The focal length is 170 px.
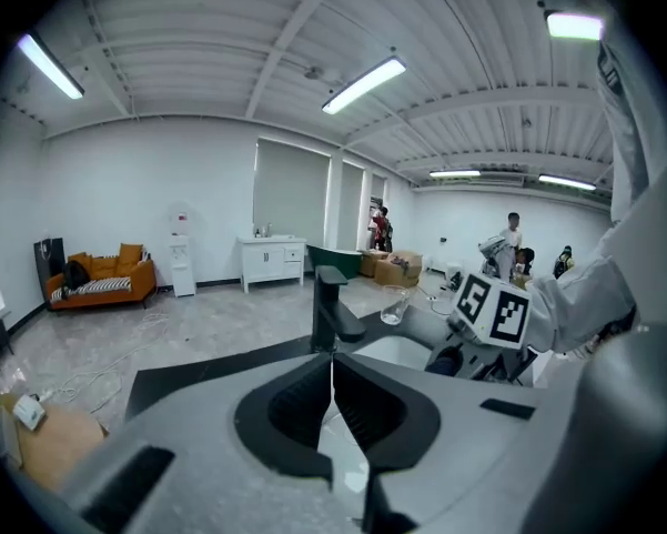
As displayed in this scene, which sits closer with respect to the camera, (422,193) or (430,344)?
(430,344)

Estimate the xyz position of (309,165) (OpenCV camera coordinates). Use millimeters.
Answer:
(-455, -1928, 2892)

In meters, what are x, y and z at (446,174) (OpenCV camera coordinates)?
(2.497, -2.044, 3.034)

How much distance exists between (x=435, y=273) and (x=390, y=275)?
7.819 feet

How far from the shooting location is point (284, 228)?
2924mm

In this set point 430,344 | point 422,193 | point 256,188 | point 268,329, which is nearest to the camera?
point 430,344

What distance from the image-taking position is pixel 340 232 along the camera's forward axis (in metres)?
3.716

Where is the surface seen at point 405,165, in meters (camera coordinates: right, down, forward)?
(1.758, -2.465, 3.555)

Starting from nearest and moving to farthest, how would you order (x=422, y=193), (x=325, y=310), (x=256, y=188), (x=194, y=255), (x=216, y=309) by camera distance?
(x=325, y=310) < (x=216, y=309) < (x=194, y=255) < (x=256, y=188) < (x=422, y=193)

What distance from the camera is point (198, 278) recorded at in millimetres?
2160

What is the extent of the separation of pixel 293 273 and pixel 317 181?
187.8 cm

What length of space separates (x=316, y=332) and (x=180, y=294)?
2.580 metres

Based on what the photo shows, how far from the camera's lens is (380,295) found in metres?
2.626

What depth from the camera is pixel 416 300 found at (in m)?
2.505

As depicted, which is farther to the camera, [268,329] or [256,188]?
[256,188]

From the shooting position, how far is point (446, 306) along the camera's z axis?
7.561 ft

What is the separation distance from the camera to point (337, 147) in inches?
119.62

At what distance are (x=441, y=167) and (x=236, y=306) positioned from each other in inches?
195.01

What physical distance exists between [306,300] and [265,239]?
41.32 inches

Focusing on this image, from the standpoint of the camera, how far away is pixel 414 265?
3043 mm

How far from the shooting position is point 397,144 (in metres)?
2.838

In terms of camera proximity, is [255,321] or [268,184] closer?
[255,321]

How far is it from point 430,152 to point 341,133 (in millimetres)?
1879
